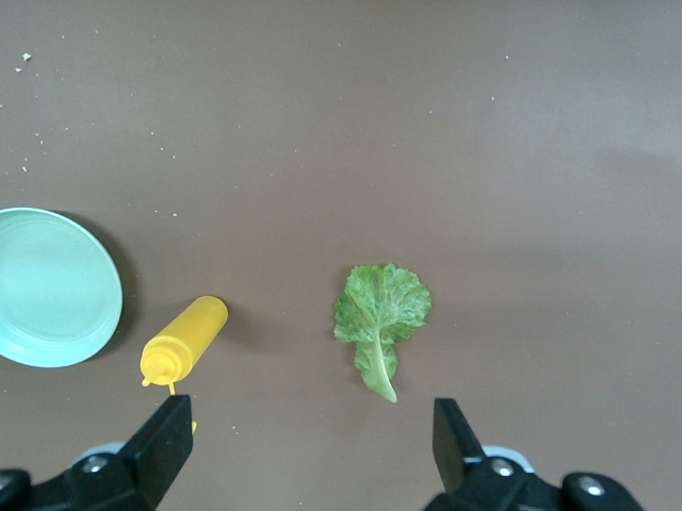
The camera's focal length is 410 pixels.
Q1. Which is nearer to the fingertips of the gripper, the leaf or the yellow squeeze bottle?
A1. yellow squeeze bottle

